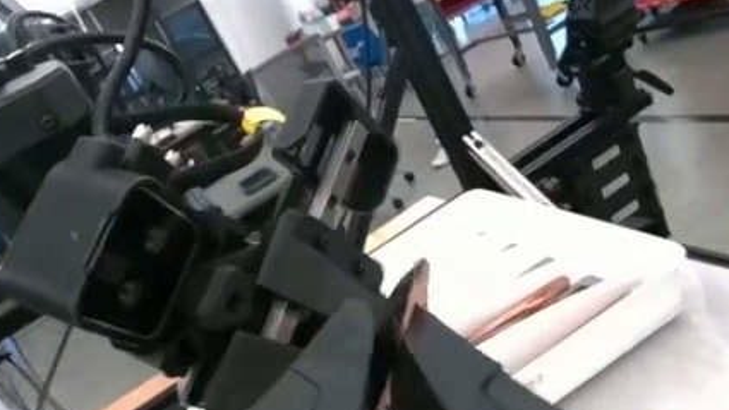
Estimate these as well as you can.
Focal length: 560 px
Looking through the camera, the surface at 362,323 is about 0.091 m away.
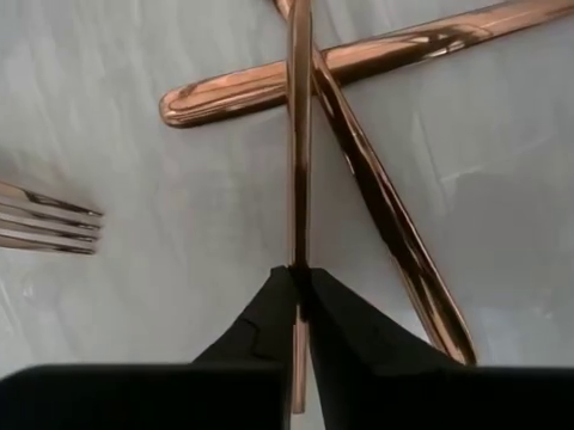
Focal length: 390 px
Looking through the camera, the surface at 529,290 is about 0.102 m away.
